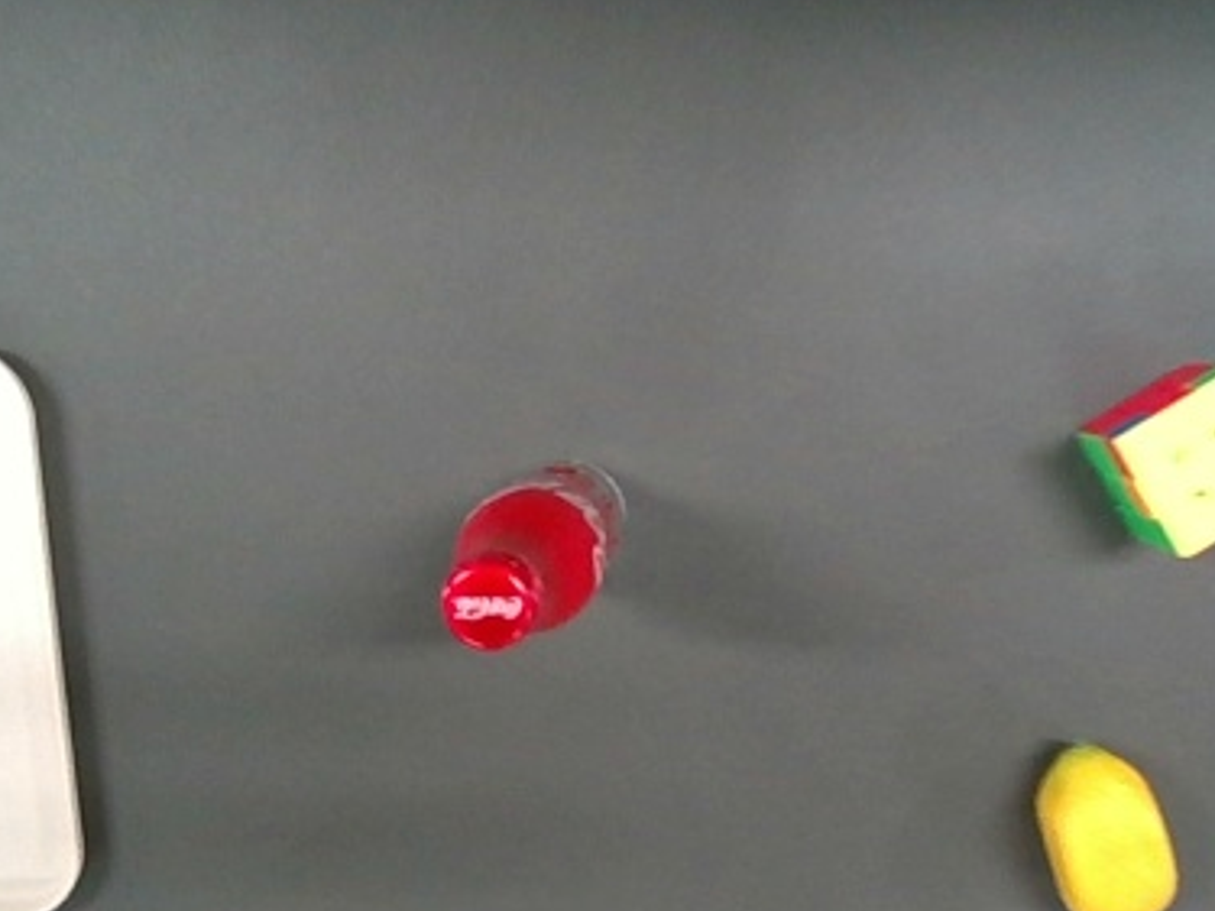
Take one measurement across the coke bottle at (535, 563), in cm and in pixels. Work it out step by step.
Actual span ~ 5.3 cm
Opposite edges: (502, 491), (563, 624)
Span in pixels = sqrt((563 - 502)**2 + (624 - 491)**2) = 146 px
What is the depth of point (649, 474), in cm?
54.5
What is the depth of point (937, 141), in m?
0.518
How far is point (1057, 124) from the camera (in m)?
0.516
